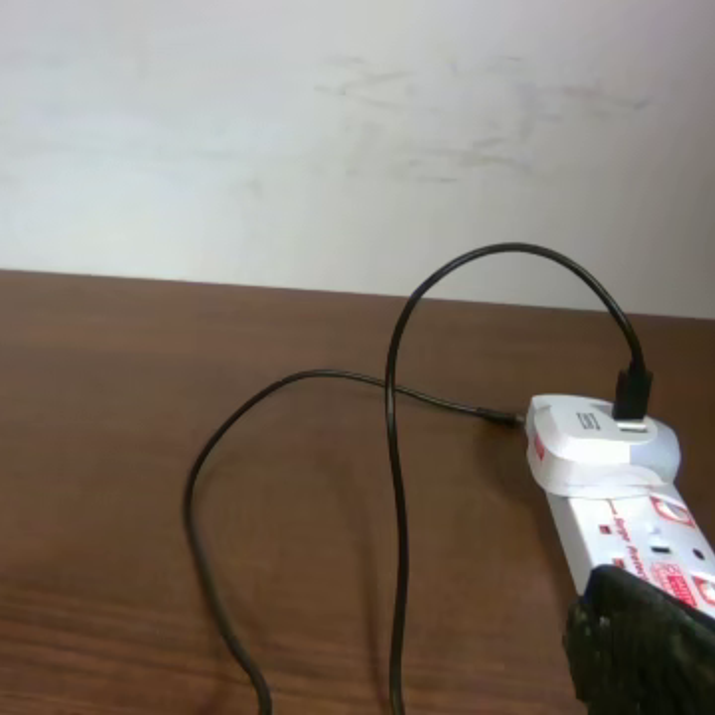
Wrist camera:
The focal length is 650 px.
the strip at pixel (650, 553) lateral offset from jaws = 17.5 cm right.
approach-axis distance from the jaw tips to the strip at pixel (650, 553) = 16.6 cm.
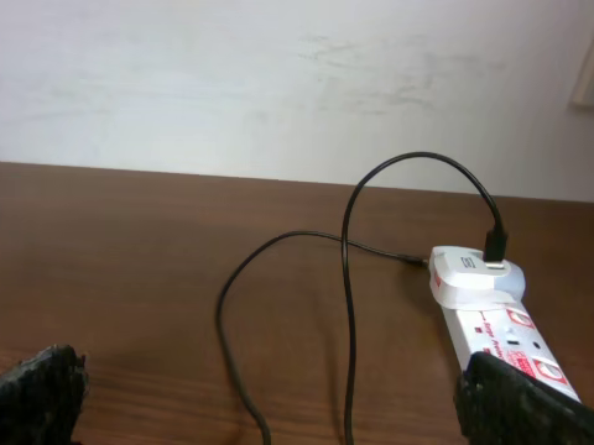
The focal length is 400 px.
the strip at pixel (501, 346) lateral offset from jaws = 17.0 cm right.
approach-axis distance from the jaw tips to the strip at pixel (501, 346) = 16.4 cm.
